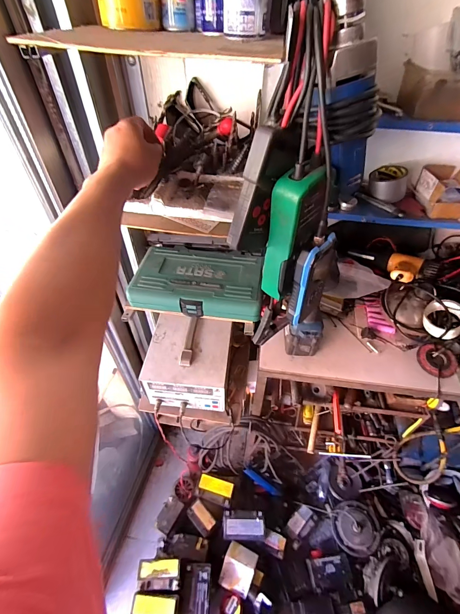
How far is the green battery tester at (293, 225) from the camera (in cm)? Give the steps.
Edge pixels: (292, 170), (276, 300)
Physical size ~ 17.7 cm
Size in pixels = sqrt((292 - 276)**2 + (300 - 170)**2) = 131 px
Focal length ~ 300 px
Depth = focal length * physical size / size in pixels = 300 * 17.7 / 131 = 40.5 cm
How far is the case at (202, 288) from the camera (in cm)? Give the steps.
Edge pixels: (129, 282), (262, 298)
Physical size ~ 29.9 cm
Size in pixels = sqrt((262 - 129)**2 + (298 - 282)**2) = 134 px
Depth = focal length * physical size / size in pixels = 300 * 29.9 / 134 = 66.9 cm
